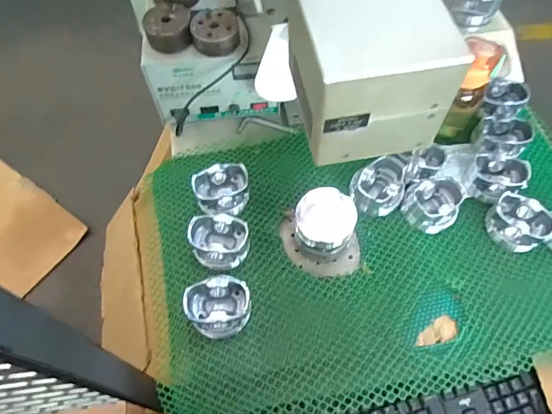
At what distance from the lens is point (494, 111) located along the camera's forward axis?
72.1 cm

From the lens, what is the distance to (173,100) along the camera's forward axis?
71.4 centimetres

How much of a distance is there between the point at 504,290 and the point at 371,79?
469mm

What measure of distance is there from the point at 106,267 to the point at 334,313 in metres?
1.040

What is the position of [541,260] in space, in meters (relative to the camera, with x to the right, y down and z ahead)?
(0.391, 0.078, 0.629)

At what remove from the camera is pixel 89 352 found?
0.454 meters

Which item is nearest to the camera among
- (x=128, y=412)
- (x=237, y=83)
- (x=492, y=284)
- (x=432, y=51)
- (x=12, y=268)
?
(x=432, y=51)

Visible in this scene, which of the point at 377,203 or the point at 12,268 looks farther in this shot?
the point at 12,268

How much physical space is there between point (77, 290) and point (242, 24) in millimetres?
1128

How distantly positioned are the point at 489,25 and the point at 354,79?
678 millimetres

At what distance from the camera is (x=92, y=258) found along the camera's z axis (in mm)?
1458

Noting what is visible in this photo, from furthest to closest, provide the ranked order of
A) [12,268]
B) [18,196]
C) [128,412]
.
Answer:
1. [18,196]
2. [12,268]
3. [128,412]

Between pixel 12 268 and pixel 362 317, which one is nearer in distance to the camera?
pixel 362 317

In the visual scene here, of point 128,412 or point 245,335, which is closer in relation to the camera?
point 245,335

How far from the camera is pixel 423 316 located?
57.6 cm

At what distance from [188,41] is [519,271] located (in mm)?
592

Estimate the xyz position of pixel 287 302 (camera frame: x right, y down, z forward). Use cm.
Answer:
(1.6, 13.2, 59.0)

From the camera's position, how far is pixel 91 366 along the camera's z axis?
45.9 centimetres

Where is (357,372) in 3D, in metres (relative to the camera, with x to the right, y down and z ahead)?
(0.105, 0.213, 0.552)

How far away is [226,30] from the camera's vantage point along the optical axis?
62.5cm

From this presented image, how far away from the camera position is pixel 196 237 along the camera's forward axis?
0.611 metres

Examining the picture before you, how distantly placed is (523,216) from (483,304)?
0.486 feet

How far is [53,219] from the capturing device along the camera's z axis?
1487 millimetres
